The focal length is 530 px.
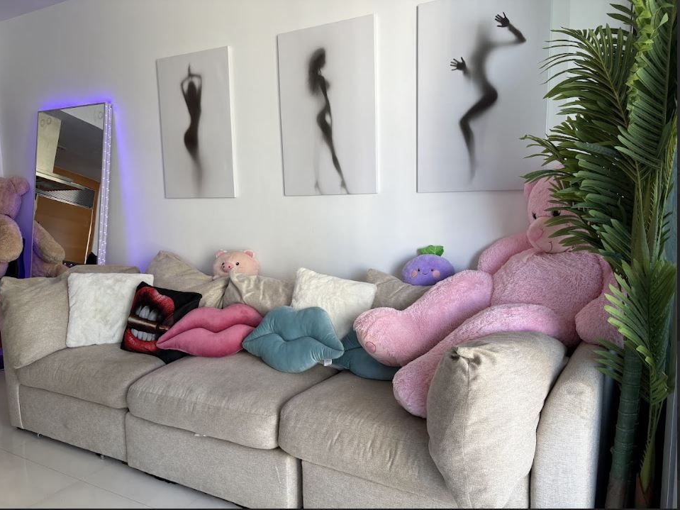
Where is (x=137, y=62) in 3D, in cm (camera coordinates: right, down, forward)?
(-132, -126, 349)

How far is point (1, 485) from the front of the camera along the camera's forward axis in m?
2.17

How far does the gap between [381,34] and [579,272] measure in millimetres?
1468

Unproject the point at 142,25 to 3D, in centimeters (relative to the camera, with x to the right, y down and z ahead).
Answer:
(-127, -147, 342)

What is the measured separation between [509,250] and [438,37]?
3.36 feet

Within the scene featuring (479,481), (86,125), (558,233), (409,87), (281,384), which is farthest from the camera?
(86,125)

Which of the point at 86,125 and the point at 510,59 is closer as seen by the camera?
the point at 510,59

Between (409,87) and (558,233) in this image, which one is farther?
(409,87)

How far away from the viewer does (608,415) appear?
1.68 meters

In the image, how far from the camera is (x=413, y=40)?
2518 mm

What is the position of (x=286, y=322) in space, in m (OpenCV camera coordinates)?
(-0.24, 0.30, 2.37)

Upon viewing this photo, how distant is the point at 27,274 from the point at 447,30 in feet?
11.6

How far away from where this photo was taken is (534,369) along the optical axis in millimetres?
1521

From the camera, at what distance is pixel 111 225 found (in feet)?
12.6

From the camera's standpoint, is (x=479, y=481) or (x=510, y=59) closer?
(x=479, y=481)

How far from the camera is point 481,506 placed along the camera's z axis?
145 centimetres

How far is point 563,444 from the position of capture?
1479 mm

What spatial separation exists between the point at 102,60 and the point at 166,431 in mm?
2686

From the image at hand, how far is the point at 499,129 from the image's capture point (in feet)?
7.73

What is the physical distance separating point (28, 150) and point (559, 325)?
161 inches

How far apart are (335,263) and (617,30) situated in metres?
1.74

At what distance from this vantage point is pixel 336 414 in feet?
6.05

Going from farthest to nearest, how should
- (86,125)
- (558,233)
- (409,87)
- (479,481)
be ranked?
(86,125), (409,87), (558,233), (479,481)
